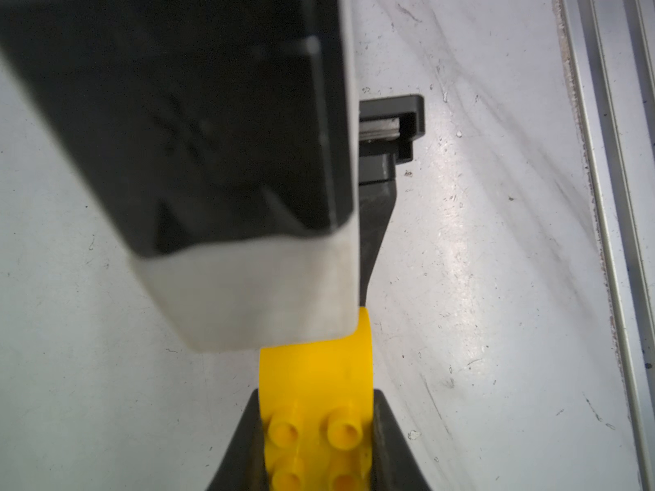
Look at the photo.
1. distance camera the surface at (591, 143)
Roughly 0.184m from the viewpoint.
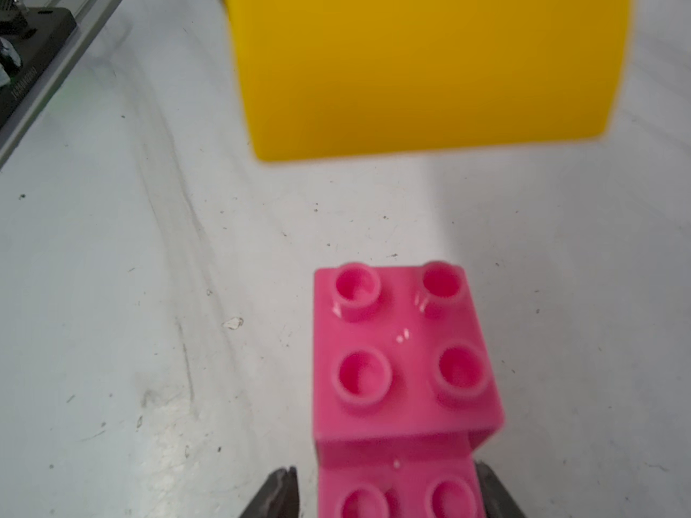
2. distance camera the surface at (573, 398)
Roughly 0.130m from the viewpoint.
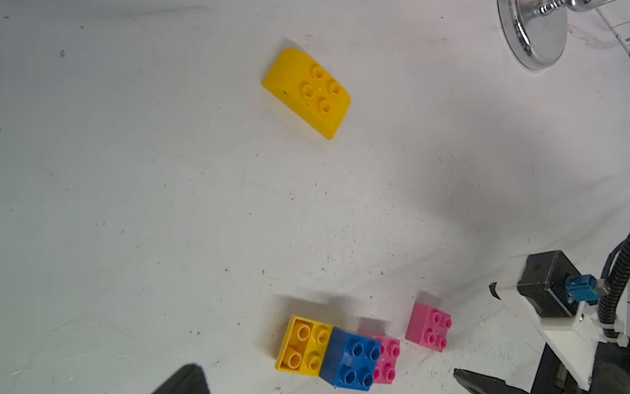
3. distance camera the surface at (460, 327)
Roughly 0.392m from the viewpoint.
